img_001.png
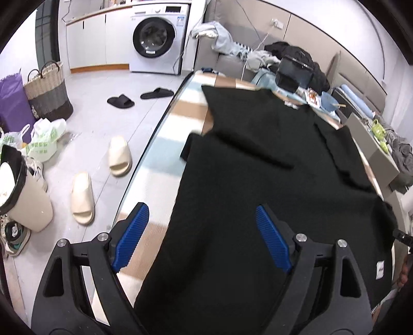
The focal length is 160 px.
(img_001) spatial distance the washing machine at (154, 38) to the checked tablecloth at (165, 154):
231.1 cm
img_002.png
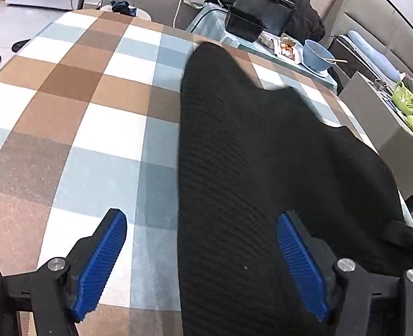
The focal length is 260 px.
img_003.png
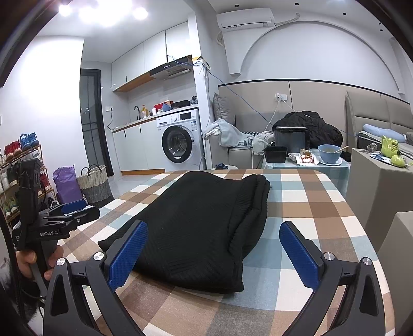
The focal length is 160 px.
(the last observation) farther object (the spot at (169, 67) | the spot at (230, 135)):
the spot at (169, 67)
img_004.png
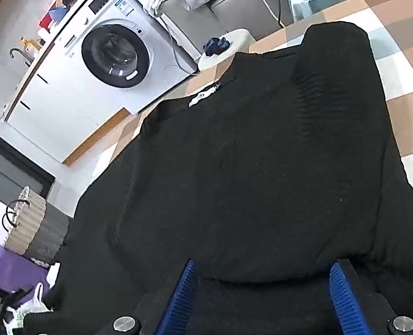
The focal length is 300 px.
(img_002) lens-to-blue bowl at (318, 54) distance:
118.1 cm
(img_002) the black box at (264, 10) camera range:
117.0 cm
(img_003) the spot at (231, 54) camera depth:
219.3 cm
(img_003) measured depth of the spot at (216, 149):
190.0 cm
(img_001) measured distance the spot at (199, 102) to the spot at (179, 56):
195.8 cm
